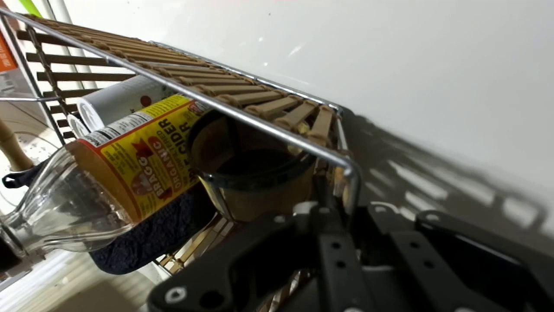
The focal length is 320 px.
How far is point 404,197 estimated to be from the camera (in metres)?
0.235

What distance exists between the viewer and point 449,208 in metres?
0.217

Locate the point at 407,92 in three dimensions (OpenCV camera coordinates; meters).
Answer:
(0.079, -0.041, 0.195)

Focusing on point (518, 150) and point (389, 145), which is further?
point (389, 145)

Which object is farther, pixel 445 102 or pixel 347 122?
pixel 347 122

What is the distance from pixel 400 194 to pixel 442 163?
42 millimetres

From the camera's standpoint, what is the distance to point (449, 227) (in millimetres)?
114

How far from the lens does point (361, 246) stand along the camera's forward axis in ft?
0.443

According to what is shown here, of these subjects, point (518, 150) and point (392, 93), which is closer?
point (518, 150)

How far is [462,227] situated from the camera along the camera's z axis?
11.3cm

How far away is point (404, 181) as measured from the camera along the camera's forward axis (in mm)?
228

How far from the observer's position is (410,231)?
4.15 inches

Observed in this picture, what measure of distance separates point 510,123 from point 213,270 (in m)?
0.170

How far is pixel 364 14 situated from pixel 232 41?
0.118 m

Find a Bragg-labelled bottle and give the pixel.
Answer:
[143,160]

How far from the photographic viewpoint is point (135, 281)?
79.1cm

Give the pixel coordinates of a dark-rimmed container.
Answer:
(255, 177)

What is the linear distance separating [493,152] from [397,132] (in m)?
0.055

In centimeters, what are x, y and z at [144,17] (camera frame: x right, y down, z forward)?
(-13.5, -14.2, 32.0)
